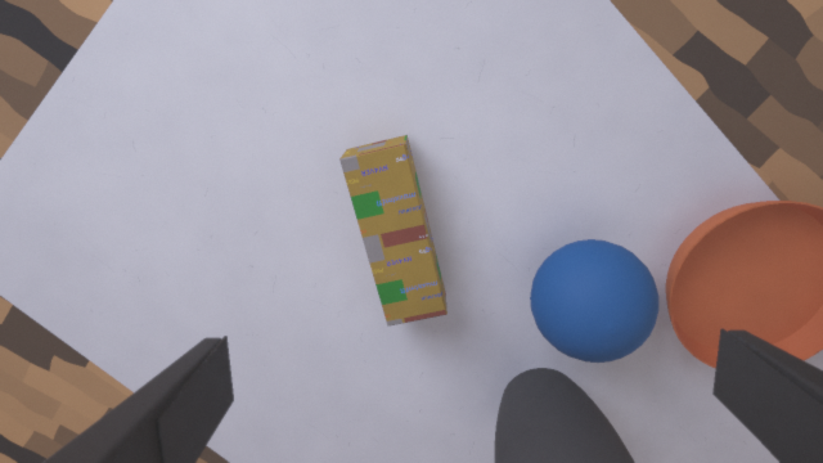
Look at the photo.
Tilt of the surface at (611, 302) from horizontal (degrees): 23
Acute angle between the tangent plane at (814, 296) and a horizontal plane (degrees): 0
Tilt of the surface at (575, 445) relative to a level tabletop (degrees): 89
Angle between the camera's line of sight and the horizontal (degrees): 71
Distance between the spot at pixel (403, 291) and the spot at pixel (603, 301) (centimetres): 11
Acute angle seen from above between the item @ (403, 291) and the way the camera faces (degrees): 18
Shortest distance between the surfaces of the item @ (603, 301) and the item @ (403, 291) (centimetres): 5
